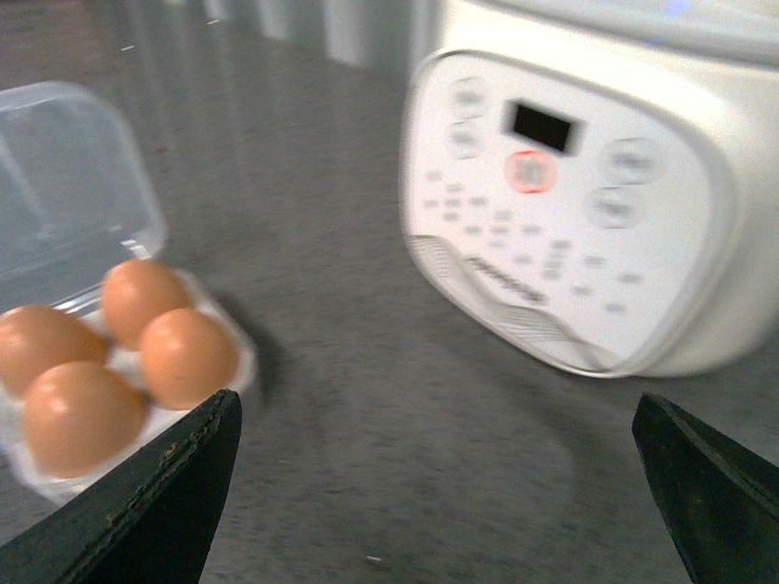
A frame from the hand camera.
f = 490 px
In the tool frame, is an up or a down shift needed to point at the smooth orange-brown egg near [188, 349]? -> Down
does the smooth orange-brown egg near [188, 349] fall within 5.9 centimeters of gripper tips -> No
